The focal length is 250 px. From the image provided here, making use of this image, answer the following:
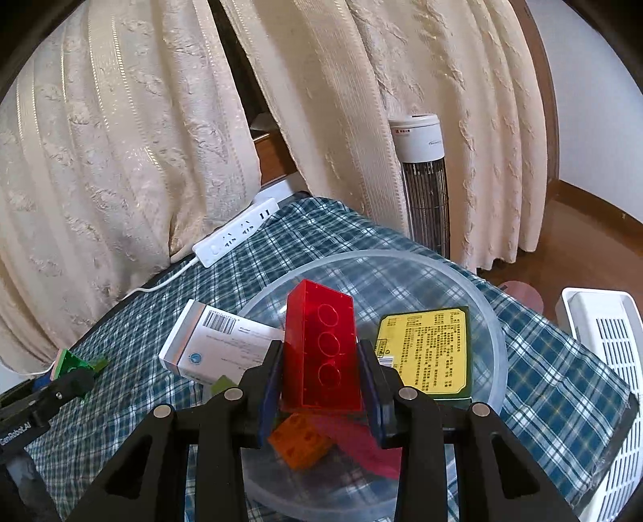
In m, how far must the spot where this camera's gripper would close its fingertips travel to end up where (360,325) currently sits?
0.093

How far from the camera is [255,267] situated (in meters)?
0.357

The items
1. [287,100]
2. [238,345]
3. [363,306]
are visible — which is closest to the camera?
[238,345]

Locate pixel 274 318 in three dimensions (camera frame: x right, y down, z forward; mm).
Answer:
(-49, 36, 245)

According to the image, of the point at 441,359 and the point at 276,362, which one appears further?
the point at 441,359

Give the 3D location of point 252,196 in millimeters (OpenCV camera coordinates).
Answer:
(-133, -162, 437)

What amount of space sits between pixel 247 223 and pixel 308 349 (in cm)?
39.0

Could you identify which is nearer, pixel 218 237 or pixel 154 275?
pixel 218 237

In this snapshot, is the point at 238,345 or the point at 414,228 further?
the point at 414,228

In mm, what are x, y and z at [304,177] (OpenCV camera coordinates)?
(-39, -225, 499)

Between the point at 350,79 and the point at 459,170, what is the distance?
467 millimetres

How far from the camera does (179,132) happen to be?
14.41 inches

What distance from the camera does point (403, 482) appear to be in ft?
0.148

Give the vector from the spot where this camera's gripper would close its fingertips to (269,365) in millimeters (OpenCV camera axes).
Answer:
(-23, -2, -33)

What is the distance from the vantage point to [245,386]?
0.083 meters

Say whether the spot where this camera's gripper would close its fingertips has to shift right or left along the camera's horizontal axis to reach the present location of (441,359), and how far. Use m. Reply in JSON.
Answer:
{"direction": "right", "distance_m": 0.067}

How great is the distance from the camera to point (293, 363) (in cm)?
10.4

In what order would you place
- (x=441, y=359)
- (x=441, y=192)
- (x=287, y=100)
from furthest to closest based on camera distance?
(x=441, y=192) → (x=287, y=100) → (x=441, y=359)

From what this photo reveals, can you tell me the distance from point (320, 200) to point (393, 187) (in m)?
0.154

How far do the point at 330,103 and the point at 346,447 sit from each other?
0.519 meters

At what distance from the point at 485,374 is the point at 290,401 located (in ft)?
0.366

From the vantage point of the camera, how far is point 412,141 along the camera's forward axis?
1.393ft

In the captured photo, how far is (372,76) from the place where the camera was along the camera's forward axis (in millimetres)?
316

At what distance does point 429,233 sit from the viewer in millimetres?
614

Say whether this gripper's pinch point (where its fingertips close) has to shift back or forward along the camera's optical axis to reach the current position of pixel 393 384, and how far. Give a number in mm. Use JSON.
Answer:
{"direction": "back", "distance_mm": 44}

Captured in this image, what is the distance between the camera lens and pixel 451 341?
131mm

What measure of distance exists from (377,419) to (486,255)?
1.203 meters
